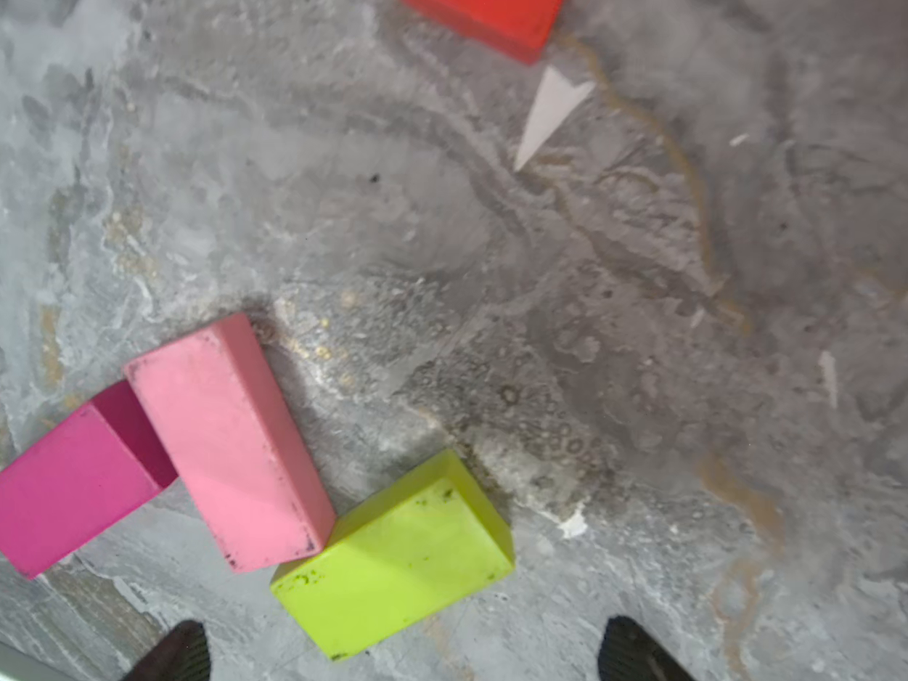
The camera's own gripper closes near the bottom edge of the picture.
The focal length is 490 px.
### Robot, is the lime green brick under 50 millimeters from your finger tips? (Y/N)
Y

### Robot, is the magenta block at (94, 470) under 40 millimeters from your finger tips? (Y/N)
N

